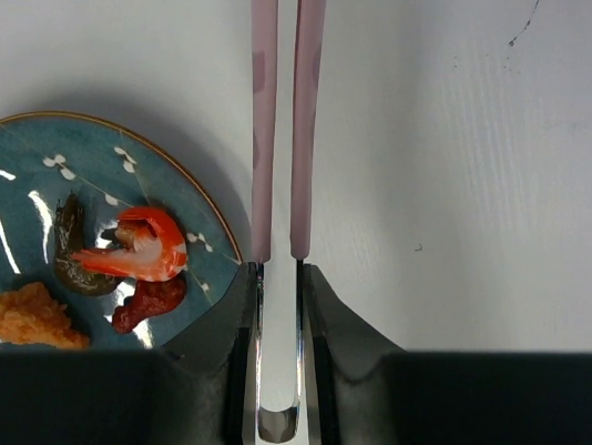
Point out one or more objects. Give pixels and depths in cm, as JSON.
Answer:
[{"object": "red prawn", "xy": [144, 250], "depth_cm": 25.9}]

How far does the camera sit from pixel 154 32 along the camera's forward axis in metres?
0.24

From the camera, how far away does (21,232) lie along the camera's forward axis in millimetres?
287

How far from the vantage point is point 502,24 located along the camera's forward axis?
0.701 ft

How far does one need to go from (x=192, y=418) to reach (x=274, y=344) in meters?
0.26

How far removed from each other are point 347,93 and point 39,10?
7.19 inches

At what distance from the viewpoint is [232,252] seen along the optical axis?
0.25 meters

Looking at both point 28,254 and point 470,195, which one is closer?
point 470,195

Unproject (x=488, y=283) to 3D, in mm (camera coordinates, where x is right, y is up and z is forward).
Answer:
(118, -37, 267)

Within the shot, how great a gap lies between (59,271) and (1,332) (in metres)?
0.05

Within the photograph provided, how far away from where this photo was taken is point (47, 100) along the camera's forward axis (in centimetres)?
26.1

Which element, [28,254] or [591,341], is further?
[28,254]

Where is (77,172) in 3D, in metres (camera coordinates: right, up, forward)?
(-0.135, 0.031, 0.263)

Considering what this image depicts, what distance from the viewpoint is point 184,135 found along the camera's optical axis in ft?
0.85

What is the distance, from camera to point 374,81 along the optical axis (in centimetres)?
23.2

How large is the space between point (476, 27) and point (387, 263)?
0.456 feet

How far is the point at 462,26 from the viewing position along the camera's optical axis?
0.709ft

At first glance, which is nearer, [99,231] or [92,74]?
[92,74]
